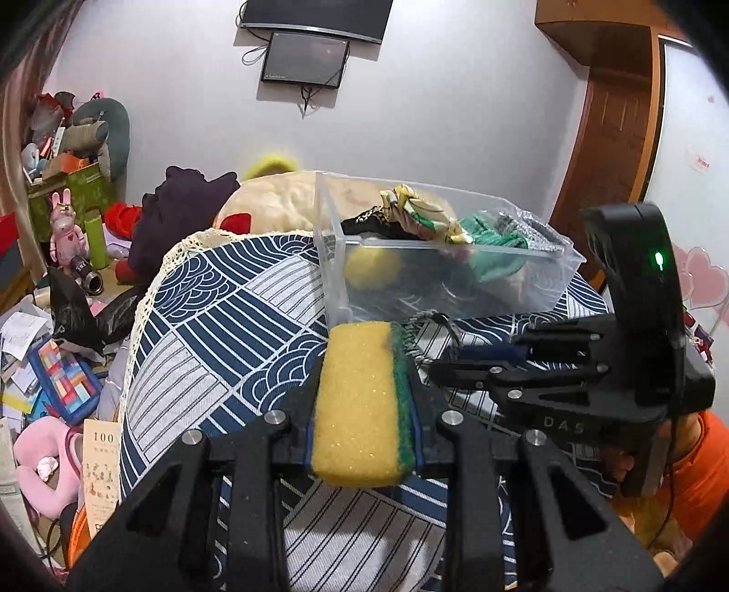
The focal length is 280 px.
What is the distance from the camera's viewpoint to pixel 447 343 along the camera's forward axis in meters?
0.210

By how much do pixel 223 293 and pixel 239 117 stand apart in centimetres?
138.9

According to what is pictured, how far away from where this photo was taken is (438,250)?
0.575ft

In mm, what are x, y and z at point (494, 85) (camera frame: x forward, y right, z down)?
(1298, 835, -1360)

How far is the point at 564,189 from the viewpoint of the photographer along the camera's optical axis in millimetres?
1791

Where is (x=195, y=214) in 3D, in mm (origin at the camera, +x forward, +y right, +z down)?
(547, -397, -187)

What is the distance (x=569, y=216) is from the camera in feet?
5.844

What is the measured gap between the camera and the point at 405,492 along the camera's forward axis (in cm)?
11.9

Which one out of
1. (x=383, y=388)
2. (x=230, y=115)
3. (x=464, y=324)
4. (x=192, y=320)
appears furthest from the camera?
(x=230, y=115)

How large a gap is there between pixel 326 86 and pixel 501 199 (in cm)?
125.6

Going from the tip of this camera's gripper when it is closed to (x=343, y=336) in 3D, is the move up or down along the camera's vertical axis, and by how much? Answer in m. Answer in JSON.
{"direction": "up", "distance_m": 0.018}

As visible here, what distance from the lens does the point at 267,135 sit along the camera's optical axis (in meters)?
1.232

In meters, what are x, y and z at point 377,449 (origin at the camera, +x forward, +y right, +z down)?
(0.073, 0.003, 0.045)

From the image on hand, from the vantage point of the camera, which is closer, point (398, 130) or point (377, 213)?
point (377, 213)

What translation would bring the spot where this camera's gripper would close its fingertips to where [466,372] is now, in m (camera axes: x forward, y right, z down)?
(0.024, 0.060, 0.011)

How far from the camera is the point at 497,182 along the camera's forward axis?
176.0 centimetres

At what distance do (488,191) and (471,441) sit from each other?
6.812 ft

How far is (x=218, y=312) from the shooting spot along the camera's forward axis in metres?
0.201

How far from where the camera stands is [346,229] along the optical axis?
0.204 metres

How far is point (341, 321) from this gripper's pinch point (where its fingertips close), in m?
0.071

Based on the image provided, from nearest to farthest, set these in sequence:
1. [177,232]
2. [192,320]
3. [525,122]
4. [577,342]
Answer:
[577,342] < [192,320] < [177,232] < [525,122]

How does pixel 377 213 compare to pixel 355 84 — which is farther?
pixel 355 84

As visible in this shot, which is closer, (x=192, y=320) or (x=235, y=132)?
(x=192, y=320)

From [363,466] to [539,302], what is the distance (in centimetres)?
25.7

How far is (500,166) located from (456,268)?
1.958 meters

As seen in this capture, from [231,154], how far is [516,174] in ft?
6.327

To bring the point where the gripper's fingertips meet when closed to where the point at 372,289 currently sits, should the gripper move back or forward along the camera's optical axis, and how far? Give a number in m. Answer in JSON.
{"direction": "forward", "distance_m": 0.055}
